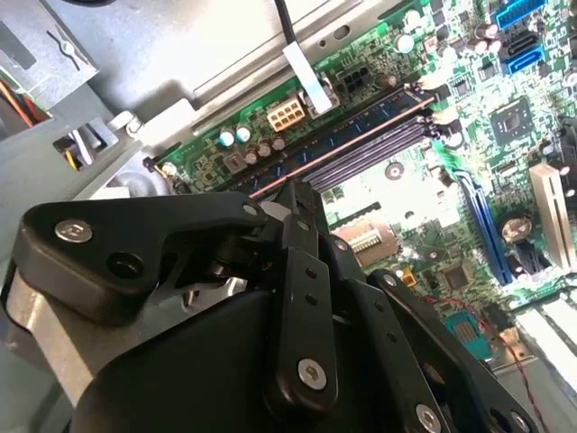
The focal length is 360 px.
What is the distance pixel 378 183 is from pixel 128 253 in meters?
0.18

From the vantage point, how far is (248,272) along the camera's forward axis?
0.365 feet

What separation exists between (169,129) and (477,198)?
194 millimetres

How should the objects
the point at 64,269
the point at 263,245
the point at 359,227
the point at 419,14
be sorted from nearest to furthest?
1. the point at 64,269
2. the point at 263,245
3. the point at 419,14
4. the point at 359,227

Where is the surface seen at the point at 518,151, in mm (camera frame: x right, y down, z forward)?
(143, -40, 218)

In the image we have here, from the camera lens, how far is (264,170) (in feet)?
0.67

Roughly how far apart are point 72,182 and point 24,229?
3.97 inches

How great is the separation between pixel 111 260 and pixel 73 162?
15.3 cm

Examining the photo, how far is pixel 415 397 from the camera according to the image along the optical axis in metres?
0.07

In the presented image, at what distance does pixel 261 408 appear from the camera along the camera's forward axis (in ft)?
0.20

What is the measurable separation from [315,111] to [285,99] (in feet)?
0.06

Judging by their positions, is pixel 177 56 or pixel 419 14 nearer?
pixel 419 14

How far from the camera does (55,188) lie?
0.465 ft

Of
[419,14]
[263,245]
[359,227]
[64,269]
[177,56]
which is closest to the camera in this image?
[64,269]

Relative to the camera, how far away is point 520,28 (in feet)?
0.60

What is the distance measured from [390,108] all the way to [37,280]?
162 millimetres

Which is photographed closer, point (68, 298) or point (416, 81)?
point (68, 298)

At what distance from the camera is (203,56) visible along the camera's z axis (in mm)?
201

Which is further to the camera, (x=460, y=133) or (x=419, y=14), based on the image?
(x=460, y=133)

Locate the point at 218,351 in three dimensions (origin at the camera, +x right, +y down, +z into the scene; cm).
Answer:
(-1.3, 2.5, 6.6)

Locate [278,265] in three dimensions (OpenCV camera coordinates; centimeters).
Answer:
(-0.3, 1.4, 9.8)

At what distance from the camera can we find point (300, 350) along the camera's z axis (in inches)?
2.63

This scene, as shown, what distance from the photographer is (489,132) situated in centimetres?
21.1
